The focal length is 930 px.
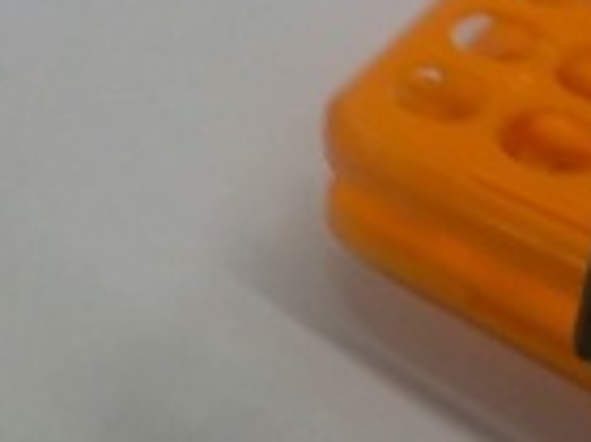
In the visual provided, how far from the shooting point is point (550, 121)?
0.192 metres

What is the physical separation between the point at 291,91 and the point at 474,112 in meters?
0.086

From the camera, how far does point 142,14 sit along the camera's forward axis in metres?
0.294

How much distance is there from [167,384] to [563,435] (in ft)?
0.259

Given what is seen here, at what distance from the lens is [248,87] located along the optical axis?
271 mm

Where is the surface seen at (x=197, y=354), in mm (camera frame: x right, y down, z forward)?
(-22, 30, 210)

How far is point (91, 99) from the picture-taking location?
0.267 metres

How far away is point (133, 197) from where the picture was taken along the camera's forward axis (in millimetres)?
242

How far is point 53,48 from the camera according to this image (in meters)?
0.283

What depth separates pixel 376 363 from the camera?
21.2 centimetres

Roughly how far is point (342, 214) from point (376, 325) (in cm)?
2.7

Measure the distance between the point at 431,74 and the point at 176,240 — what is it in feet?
0.240

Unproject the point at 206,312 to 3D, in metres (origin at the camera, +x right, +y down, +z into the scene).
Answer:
(-0.021, 0.021, 0.219)

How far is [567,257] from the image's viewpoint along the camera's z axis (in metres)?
0.174

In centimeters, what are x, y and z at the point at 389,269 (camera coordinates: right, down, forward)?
(1.9, 1.0, 21.3)

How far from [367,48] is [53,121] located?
94 millimetres

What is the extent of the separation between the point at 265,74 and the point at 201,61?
0.020 m

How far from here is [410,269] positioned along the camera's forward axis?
0.681ft
